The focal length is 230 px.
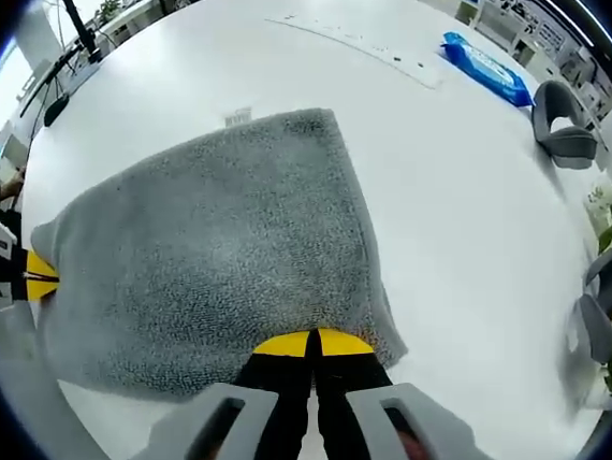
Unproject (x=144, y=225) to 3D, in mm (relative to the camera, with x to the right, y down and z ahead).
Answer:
(-113, -3, 129)

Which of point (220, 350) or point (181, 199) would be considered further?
point (181, 199)

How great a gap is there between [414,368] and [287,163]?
157 mm

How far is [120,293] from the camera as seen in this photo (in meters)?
0.12

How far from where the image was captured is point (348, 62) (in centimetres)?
20.0

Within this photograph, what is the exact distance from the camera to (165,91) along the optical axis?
19.1 centimetres

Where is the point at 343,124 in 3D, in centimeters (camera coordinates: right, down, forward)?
(3.0, -8.6, 16.8)

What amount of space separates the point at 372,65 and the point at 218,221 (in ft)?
0.77

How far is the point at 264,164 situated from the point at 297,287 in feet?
0.26

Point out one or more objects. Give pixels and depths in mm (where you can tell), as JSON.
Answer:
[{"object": "towel", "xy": [220, 247], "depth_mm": 124}, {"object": "small label", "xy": [237, 117], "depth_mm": 171}, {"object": "blue packet", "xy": [485, 65]}]

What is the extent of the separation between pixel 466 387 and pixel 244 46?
422mm

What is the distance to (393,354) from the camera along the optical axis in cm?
11.2

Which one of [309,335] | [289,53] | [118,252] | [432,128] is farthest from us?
[289,53]

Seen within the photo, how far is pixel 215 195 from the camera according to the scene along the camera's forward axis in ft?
0.44

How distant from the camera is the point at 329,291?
0.12 meters

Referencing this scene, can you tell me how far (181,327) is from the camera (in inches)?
4.34

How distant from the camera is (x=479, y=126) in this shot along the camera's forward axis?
7.03 inches
